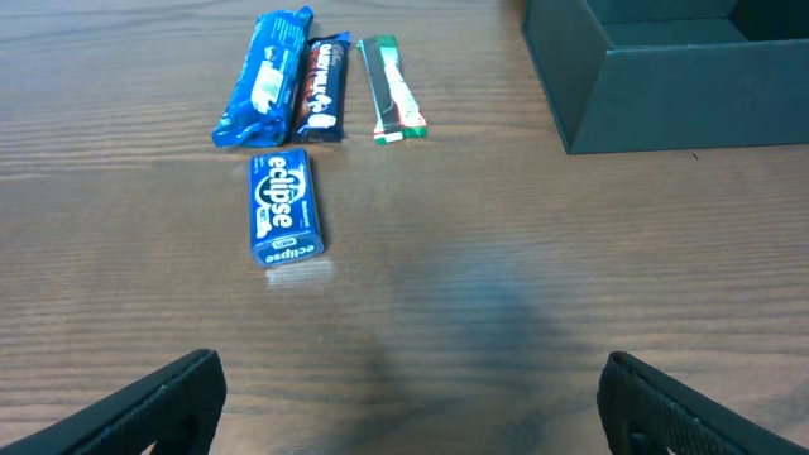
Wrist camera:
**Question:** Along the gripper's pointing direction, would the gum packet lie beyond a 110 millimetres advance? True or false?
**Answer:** true

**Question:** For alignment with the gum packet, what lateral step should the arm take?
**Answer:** left by 72 millimetres

